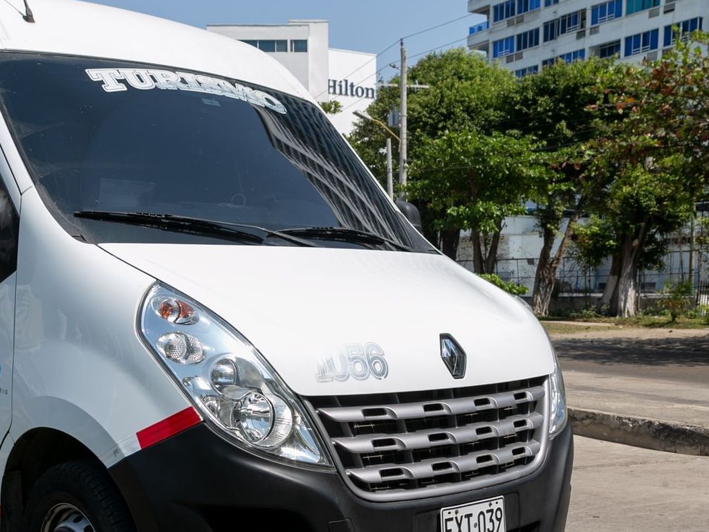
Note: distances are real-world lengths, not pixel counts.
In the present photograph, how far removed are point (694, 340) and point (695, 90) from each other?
645cm

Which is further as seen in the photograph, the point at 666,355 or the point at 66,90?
the point at 666,355

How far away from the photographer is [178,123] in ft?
13.8

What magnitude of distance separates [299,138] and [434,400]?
1.71m

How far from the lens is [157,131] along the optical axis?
411 centimetres

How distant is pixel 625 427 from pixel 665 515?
2.32 meters

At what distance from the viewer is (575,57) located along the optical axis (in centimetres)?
6598

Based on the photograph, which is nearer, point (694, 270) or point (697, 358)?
point (697, 358)

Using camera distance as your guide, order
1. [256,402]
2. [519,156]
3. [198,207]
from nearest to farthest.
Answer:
[256,402] < [198,207] < [519,156]

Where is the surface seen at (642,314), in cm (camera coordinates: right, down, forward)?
(918, 155, 3456)

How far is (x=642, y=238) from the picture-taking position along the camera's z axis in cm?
3443

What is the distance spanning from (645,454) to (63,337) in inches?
205

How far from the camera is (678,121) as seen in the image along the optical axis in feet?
61.3

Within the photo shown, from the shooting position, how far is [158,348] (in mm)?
3091

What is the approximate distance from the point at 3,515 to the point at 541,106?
40.1 metres

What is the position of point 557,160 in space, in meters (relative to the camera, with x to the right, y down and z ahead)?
(6.16, -3.21, 32.78)

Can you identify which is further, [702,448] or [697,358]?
[697,358]

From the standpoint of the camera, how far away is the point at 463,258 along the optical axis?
5829 centimetres

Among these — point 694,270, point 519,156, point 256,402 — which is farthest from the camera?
point 694,270

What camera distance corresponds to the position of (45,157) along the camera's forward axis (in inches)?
147

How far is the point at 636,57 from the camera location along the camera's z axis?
60.7m

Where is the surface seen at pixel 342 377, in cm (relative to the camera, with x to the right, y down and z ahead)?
(-4, 33, 316)

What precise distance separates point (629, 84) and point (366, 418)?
16.7 metres
